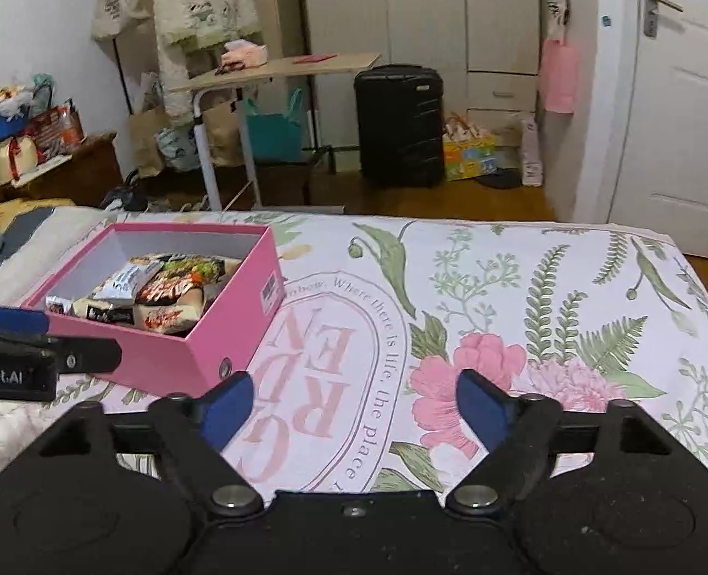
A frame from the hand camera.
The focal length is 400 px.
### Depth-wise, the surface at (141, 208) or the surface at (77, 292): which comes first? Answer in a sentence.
Looking at the surface at (141, 208) and the surface at (77, 292), what sits nearer the lens is the surface at (77, 292).

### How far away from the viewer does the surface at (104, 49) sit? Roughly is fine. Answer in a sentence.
Looking through the camera, the surface at (104, 49) is about 1.5 m away.

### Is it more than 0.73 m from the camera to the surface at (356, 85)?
Yes

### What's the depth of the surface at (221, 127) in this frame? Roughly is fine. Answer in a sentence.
In camera coordinates, the surface at (221, 127) has a depth of 1.6 m.

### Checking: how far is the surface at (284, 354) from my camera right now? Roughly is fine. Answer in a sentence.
As far as I can tell, the surface at (284, 354) is 0.5 m from the camera.

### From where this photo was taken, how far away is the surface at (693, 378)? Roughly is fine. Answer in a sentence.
Along the camera's viewing axis, the surface at (693, 378) is 0.3 m out.

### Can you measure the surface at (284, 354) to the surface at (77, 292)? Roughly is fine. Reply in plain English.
Straight-line distance, the surface at (284, 354) to the surface at (77, 292): 0.3 m.

